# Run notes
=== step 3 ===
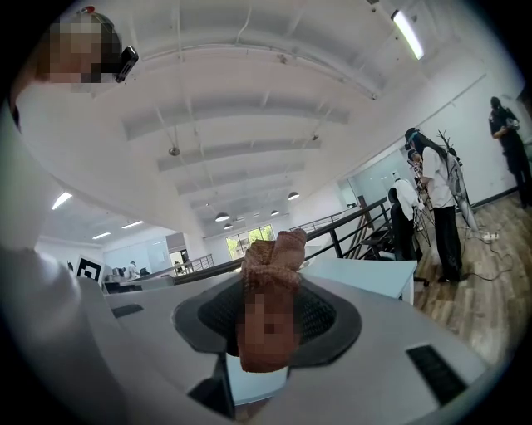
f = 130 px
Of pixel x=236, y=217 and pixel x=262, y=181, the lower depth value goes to pixel x=262, y=181.
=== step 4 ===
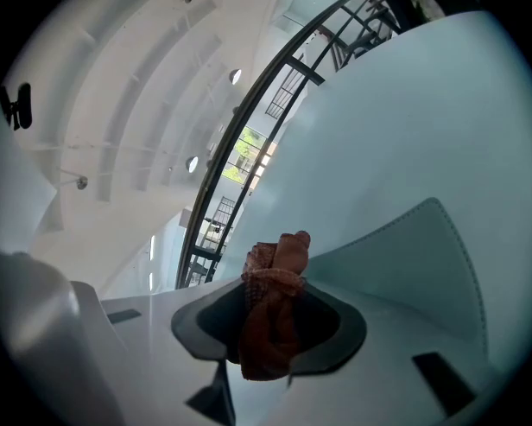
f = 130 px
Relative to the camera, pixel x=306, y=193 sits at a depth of 0.7 ft.
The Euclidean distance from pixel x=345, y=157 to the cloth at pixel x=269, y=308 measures 0.6 ft.
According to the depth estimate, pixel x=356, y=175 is 0.4 ft from the camera.
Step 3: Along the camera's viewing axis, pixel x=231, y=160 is 12.5 ft out.
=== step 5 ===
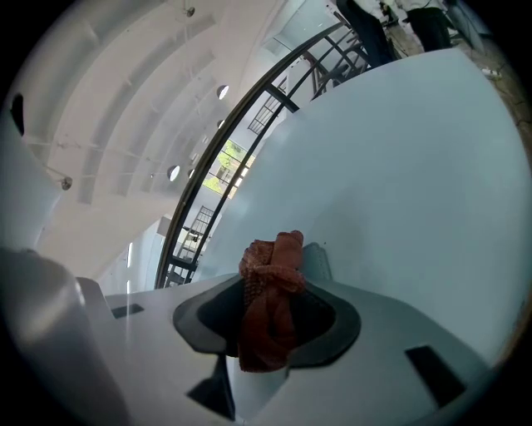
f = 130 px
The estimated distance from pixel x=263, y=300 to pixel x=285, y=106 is 3.6 ft.
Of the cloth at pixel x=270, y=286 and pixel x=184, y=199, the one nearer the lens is the cloth at pixel x=270, y=286.
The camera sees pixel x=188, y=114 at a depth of 12.2 ft.
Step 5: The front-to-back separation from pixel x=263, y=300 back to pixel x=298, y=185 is 0.4 ft.
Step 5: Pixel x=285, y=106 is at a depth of 2.5 ft.
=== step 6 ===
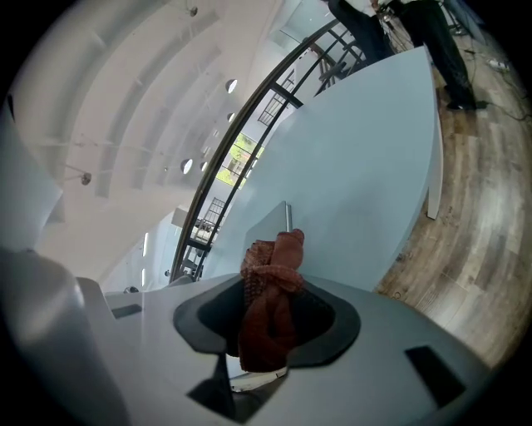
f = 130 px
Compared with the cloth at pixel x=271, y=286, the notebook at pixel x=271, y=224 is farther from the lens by 0.5 ft.
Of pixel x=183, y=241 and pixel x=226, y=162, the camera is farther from pixel x=226, y=162.
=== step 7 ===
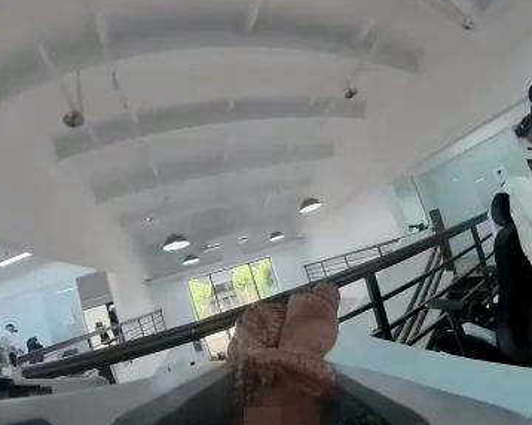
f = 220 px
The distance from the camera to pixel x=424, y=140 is 11.3 ft.
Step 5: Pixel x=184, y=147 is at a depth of 15.7 ft.
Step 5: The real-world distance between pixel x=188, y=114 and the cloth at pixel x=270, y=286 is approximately 20.1 ft.
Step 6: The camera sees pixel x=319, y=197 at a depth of 0.5 ft.
